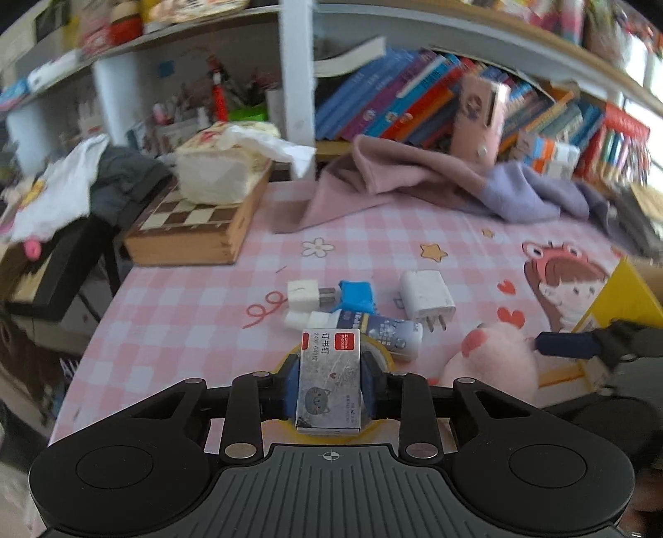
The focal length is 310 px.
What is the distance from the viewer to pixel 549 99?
42.1 cm

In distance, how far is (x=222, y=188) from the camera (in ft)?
1.087

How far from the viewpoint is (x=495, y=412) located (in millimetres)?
77

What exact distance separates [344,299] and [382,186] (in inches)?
7.73

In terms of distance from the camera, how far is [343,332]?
0.152 m

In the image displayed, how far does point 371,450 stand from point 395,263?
302mm

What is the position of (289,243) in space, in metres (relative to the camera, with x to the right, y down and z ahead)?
(-0.054, -0.051, 0.374)

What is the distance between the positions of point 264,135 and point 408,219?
0.222 metres

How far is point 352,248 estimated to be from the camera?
369mm

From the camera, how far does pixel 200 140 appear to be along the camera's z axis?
0.308 metres

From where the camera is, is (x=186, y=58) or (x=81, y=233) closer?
(x=81, y=233)

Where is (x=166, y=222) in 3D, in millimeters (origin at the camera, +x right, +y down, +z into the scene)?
(-202, -77, 331)

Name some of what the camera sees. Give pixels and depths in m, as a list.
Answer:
- wooden chess box (191, 232): 0.315 m
- pink checked table (187, 315): 0.293 m
- dark-labelled bottle (377, 329): 0.245 m
- large white charger (427, 298): 0.276 m
- small white plug (305, 294): 0.281 m
- small staple box (330, 381): 0.135 m

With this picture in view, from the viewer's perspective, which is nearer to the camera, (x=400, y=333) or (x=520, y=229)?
(x=400, y=333)

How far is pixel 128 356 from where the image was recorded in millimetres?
253

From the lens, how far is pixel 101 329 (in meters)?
0.274

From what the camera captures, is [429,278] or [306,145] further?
[306,145]

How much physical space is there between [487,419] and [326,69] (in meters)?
0.501
